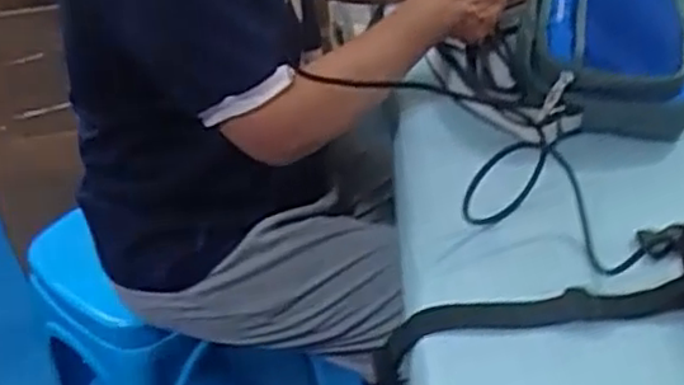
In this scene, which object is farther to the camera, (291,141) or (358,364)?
(358,364)

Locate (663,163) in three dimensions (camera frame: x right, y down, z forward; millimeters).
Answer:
(290, -26, 739)

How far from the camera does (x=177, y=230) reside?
2.948 ft

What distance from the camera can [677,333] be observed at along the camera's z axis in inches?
23.15

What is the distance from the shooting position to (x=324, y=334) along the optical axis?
0.932 meters

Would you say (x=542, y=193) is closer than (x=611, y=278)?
No

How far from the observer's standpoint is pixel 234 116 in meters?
0.728

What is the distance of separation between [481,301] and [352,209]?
40.5 cm

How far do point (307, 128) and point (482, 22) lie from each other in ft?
0.718

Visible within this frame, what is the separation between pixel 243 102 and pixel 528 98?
270 mm

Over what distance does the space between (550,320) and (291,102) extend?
287 mm

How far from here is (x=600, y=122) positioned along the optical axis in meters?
0.763

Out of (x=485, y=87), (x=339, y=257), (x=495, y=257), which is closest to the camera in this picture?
(x=495, y=257)

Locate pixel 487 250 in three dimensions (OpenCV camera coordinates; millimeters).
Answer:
(120, 48, 677)

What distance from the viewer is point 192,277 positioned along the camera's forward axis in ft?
2.935

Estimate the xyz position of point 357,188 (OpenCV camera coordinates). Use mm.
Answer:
(19, -5, 1018)

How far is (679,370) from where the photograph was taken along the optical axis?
0.564m

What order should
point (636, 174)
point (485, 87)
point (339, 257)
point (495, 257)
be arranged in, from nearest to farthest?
point (495, 257) < point (636, 174) < point (485, 87) < point (339, 257)

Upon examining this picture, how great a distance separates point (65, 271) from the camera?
112.8 cm

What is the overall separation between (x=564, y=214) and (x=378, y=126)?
1.271 feet

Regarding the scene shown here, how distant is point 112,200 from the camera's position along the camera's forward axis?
3.062 feet

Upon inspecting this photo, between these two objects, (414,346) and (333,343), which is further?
(333,343)

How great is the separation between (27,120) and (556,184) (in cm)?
90.1
